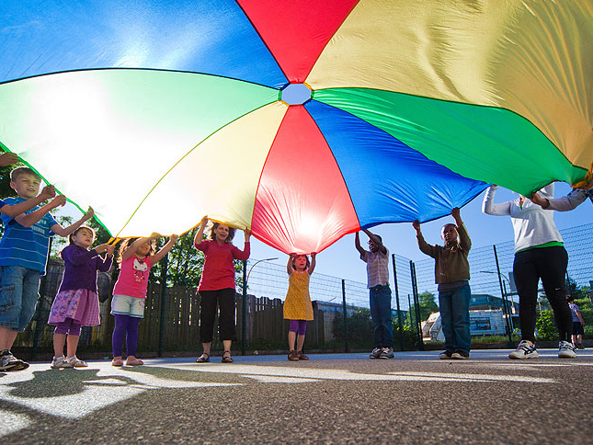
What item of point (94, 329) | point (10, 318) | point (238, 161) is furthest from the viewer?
point (94, 329)

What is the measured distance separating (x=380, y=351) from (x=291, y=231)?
1.87 m

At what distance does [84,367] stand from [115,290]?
79cm

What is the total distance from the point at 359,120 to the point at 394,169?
705 millimetres

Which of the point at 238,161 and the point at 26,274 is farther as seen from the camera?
the point at 238,161

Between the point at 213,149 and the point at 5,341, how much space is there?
2.48 meters

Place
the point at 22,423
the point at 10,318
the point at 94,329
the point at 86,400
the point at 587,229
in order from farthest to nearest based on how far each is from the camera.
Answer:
the point at 587,229, the point at 94,329, the point at 10,318, the point at 86,400, the point at 22,423

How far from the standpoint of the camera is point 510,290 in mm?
11126

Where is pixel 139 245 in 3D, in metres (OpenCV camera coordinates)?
(-1.75, 0.25, 4.04)

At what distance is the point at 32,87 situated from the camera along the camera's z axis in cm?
267

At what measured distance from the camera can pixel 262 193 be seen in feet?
14.7

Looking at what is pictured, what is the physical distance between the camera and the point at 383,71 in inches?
118

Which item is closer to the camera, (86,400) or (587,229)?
(86,400)

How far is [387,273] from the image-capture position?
5.20 metres

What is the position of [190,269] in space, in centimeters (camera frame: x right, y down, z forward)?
(-568, 253, 1967)

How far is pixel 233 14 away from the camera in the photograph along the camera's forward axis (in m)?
2.70

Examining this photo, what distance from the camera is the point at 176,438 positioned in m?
0.91

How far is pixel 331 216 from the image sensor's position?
15.6 feet

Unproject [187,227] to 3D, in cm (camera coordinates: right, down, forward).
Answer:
(-126, 6, 423)

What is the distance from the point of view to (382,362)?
3.65 meters

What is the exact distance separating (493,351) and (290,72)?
7911mm

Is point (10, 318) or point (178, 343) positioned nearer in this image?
point (10, 318)

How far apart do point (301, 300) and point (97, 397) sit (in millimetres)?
3779
